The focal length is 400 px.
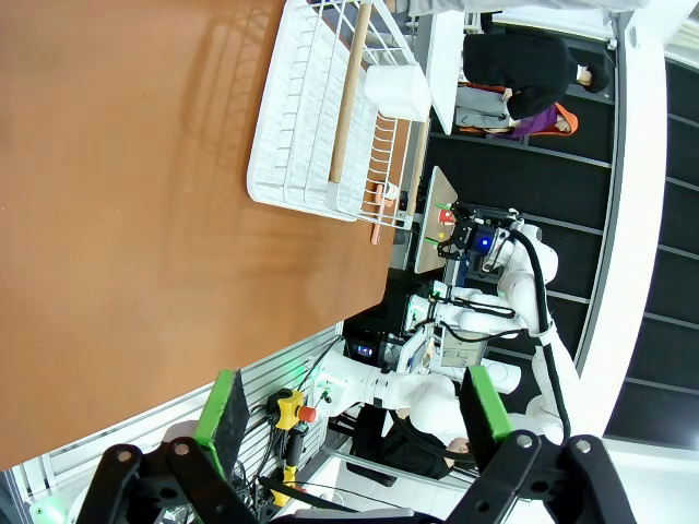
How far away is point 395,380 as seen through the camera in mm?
1047

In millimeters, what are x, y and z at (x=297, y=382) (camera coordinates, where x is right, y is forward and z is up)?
(-135, 1006, -301)

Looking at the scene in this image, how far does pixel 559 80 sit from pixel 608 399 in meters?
3.106

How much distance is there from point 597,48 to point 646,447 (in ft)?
13.987

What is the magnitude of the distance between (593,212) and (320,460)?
3.446m

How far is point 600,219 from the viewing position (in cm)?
330.1

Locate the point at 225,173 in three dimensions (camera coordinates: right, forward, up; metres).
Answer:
(-0.152, 0.462, 0.117)

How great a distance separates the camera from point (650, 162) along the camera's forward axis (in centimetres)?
289.6

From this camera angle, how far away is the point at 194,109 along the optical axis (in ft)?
1.267

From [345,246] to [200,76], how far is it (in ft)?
1.808

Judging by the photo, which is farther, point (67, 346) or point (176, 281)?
point (176, 281)

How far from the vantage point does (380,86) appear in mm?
794

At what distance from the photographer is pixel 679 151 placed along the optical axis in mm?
2791

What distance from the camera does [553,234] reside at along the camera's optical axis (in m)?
3.508

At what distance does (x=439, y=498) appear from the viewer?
2606mm

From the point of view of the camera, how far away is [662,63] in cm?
265.0

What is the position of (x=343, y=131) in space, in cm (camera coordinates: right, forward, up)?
(-0.8, 55.2, 19.8)

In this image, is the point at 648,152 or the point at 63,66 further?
the point at 648,152

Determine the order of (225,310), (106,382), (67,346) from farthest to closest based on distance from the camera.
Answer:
(225,310) → (106,382) → (67,346)

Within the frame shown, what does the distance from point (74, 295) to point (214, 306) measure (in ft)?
0.701

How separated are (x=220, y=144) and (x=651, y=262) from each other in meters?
3.965

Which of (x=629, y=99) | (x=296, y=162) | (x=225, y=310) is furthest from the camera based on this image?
(x=629, y=99)

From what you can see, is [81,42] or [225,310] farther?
[225,310]
